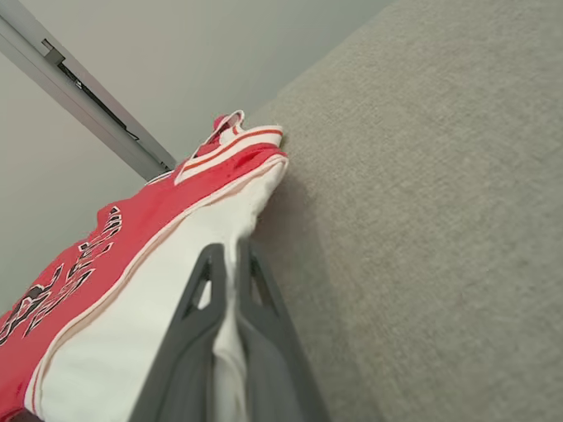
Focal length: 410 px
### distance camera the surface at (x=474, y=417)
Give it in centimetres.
Estimated at 9.9 centimetres.

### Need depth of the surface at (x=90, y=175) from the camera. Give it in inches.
Estimated at 21.6 inches.

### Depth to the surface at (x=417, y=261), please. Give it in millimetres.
Around 138 millimetres.

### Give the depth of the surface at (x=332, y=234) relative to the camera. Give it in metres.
0.169 metres, roughly.

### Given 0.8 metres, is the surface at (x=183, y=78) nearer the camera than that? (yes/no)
yes

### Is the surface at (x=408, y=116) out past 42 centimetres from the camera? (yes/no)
no

